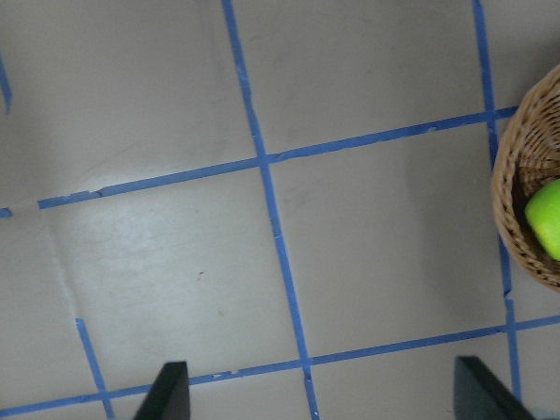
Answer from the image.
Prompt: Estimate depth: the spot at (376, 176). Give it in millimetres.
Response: 461 millimetres

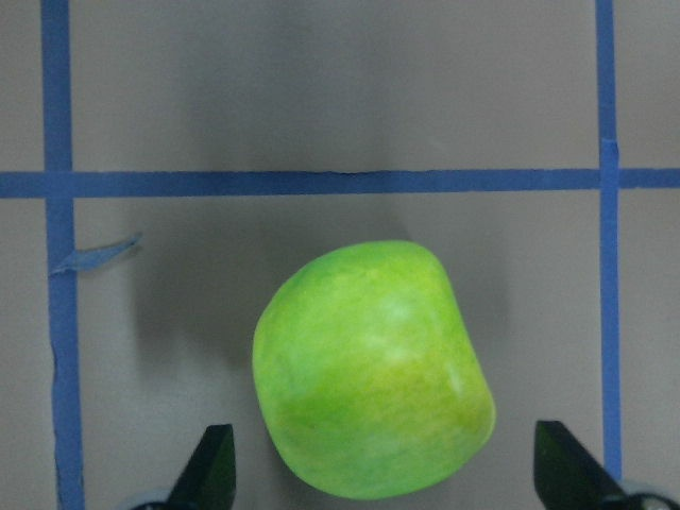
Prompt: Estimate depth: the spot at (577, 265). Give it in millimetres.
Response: 227 millimetres

